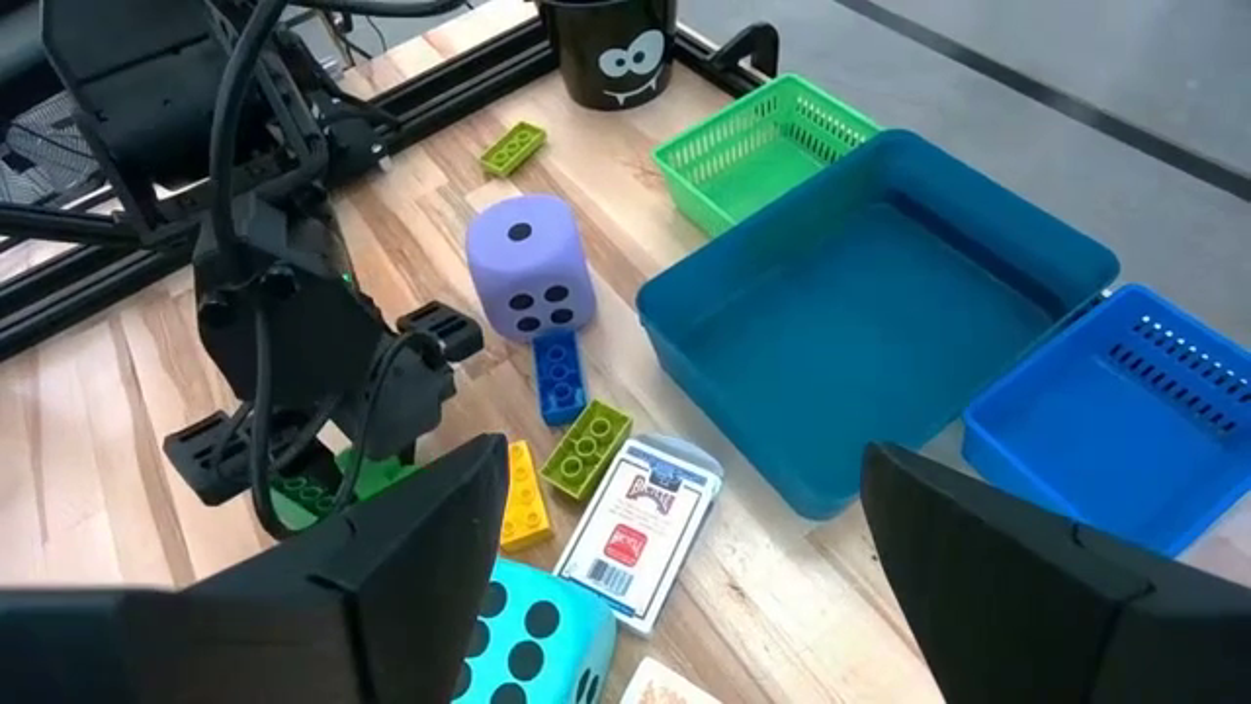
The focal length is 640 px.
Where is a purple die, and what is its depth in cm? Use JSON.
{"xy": [522, 245], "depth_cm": 43.4}
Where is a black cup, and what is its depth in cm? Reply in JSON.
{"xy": [610, 36], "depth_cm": 56.0}
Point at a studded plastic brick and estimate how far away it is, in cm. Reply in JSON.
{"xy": [593, 440], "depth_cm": 41.5}
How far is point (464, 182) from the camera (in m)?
0.601
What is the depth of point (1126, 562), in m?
0.064
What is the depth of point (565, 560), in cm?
37.9
